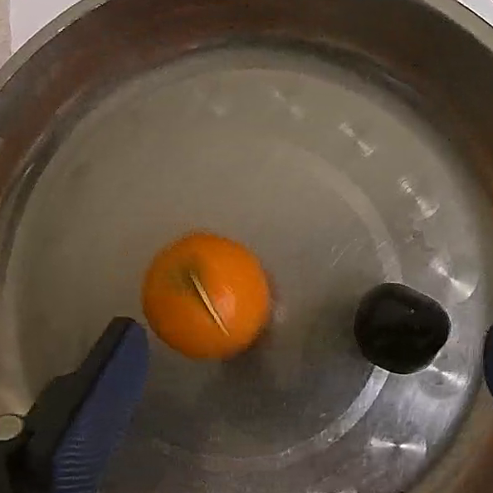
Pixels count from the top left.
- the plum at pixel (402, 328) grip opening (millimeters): 27
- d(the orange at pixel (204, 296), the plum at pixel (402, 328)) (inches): 2.1
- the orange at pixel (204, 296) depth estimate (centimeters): 13.5
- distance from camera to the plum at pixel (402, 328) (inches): 5.2
